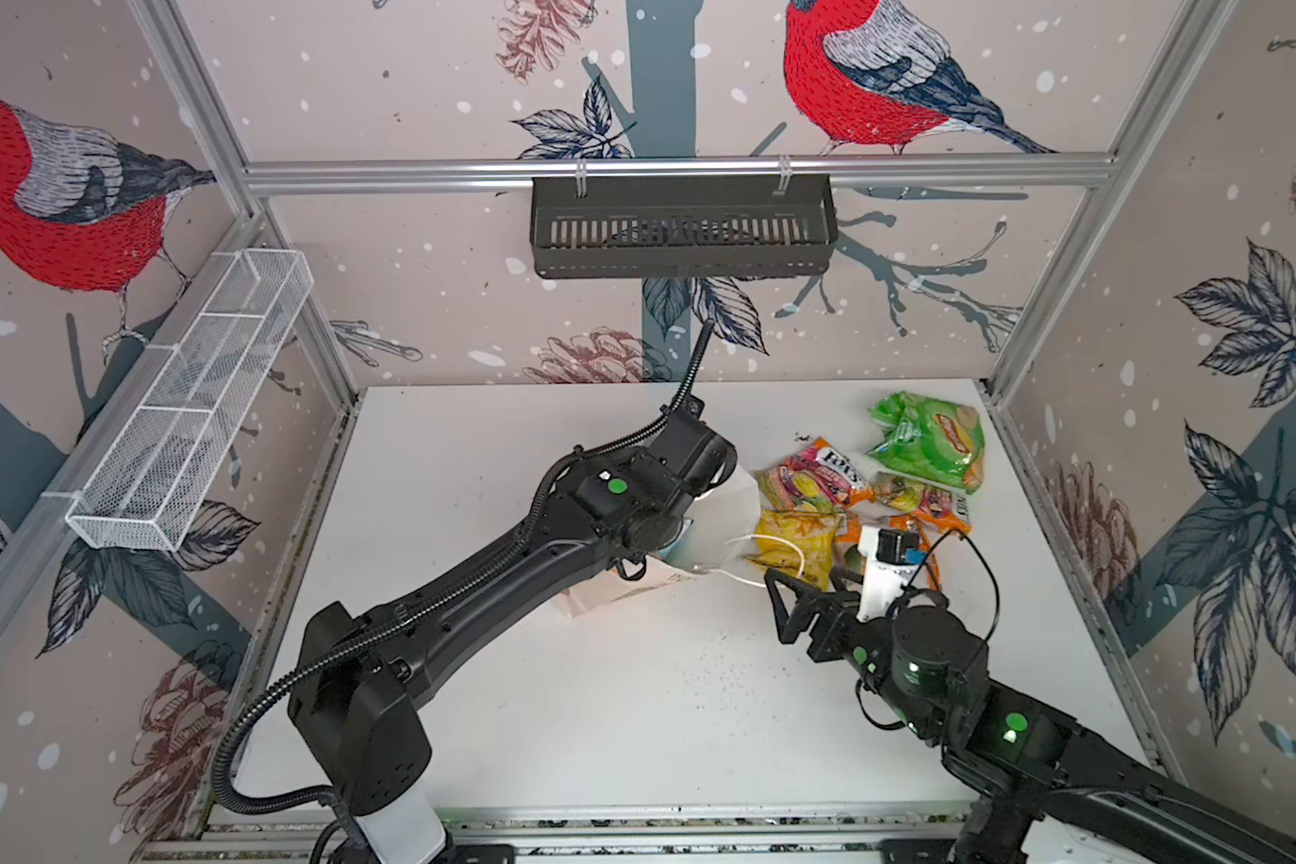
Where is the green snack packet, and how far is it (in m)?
(940, 439), 1.043 m
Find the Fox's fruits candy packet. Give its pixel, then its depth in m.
(822, 476), 1.062 m
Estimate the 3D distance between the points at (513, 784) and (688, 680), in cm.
24.8
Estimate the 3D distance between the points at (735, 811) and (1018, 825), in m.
0.302
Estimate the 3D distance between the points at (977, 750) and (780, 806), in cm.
33.7
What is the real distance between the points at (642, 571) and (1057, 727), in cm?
36.6
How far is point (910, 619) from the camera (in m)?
0.571
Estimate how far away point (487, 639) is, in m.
0.486
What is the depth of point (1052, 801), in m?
0.524
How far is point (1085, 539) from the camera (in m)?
1.040
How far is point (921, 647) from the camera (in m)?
0.549
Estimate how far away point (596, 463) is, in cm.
57.2
